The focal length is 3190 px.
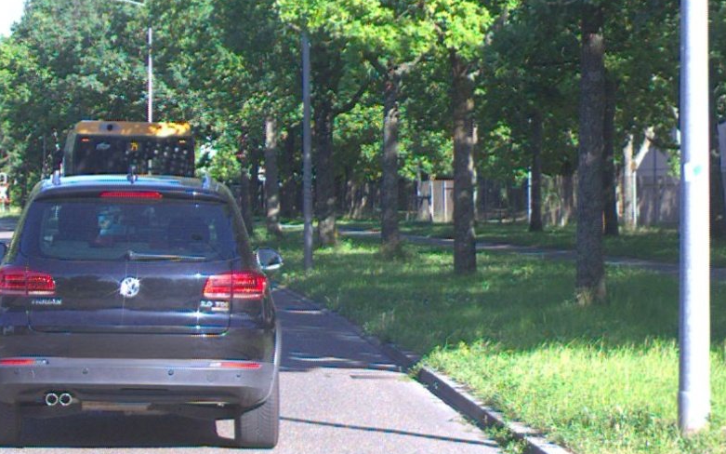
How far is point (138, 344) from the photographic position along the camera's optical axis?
18287 mm

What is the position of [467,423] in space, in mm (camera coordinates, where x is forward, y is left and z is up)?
(21936, -716, -1342)

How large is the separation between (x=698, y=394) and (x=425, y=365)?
782cm

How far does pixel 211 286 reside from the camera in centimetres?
1819

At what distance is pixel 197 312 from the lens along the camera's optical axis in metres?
18.2

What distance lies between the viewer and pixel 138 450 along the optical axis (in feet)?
63.0

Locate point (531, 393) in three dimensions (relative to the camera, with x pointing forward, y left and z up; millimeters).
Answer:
(21956, -1156, -1138)

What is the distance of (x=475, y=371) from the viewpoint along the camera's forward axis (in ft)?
84.9

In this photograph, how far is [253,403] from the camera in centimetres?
1831

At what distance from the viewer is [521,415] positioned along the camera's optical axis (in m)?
21.5

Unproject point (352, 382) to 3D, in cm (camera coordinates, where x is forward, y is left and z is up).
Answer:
(2610, 8, -126)

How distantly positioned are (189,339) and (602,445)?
2.61 m

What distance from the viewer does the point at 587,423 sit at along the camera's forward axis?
1950 centimetres

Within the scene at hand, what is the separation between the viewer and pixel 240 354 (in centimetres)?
1826
